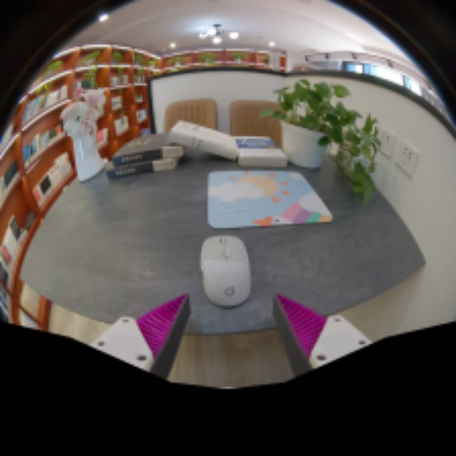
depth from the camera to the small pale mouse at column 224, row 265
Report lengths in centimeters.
roughly 21.3 cm
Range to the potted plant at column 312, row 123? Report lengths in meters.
roughly 0.329 m
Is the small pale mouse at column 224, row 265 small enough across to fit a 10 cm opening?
yep
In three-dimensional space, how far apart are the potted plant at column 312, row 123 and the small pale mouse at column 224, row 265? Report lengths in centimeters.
roughly 37.2 cm
